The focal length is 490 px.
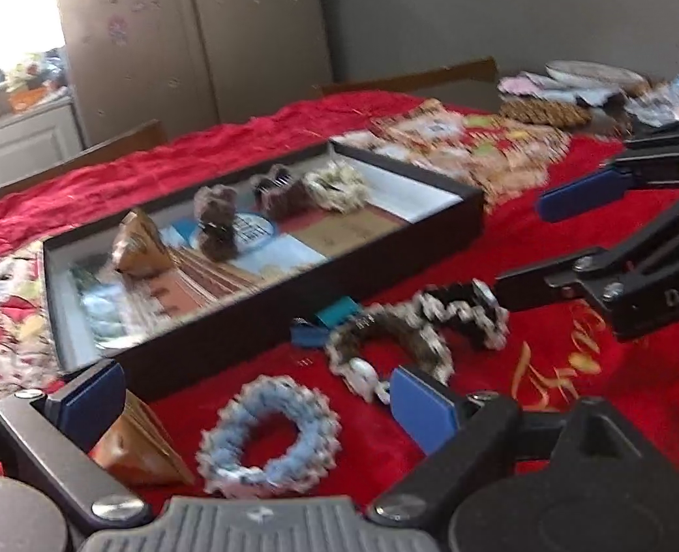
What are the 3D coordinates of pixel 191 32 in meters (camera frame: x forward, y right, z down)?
(1.373, -0.457, -0.785)

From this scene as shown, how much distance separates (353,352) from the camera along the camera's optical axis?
0.27 meters

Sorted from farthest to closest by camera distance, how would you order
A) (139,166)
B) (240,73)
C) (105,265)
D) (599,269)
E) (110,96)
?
(240,73) > (110,96) > (139,166) > (105,265) > (599,269)

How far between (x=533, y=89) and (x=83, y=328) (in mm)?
845

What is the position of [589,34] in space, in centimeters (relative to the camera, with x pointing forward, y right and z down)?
(89.5, 59.0, -52.2)

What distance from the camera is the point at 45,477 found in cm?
6.3

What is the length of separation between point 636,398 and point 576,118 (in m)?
0.58

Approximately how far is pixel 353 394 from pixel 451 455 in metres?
0.18

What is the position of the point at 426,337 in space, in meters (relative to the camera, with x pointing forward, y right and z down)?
(0.262, 0.048, 0.034)

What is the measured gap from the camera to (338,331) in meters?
0.28

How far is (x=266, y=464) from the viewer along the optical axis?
0.720 ft

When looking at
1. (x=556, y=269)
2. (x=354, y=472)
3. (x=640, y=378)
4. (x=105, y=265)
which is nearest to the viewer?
(x=556, y=269)

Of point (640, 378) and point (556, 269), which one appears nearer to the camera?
point (556, 269)

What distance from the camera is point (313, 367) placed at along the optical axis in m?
0.28

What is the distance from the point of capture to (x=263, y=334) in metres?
0.29

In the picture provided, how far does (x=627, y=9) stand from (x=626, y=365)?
3.044ft

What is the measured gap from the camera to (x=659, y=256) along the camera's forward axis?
144mm

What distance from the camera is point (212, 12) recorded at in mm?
1381

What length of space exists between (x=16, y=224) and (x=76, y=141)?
4.347 ft

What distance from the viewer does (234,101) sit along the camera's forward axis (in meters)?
1.54

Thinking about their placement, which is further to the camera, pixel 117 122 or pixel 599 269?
pixel 117 122

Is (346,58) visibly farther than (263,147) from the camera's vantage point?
Yes

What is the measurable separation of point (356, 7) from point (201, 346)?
1.60 metres
